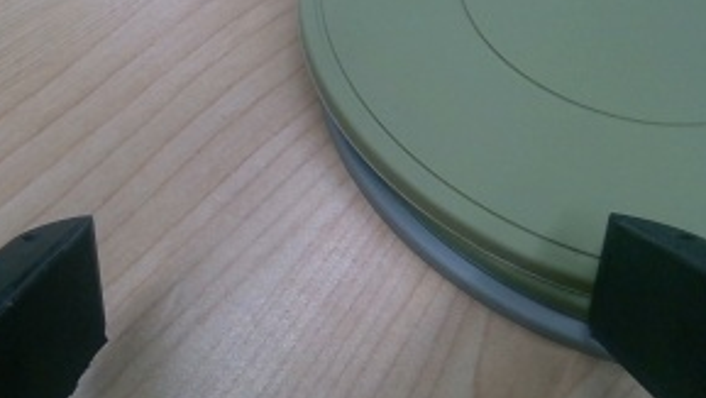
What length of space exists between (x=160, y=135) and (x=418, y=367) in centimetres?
8.0

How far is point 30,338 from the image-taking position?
0.063m

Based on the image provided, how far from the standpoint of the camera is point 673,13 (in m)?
0.129

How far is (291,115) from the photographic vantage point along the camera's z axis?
132 mm

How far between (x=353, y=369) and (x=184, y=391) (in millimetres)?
33

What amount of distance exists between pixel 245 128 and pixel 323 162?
0.021 meters

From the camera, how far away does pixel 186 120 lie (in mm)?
128

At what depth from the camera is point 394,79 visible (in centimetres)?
12.3

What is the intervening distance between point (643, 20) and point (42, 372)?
0.450 feet

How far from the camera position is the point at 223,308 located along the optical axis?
0.107 metres

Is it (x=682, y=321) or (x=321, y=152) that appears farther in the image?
(x=321, y=152)

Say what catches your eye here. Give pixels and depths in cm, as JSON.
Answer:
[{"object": "disc", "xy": [563, 72], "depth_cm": 11.6}]

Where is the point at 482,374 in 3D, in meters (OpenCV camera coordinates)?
(0.025, 0.034, 0.106)

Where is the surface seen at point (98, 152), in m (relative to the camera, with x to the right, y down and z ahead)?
(-0.061, -0.011, 0.122)

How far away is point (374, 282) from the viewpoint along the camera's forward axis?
0.370 feet

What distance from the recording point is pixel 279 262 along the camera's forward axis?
113mm

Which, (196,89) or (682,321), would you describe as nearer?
(682,321)
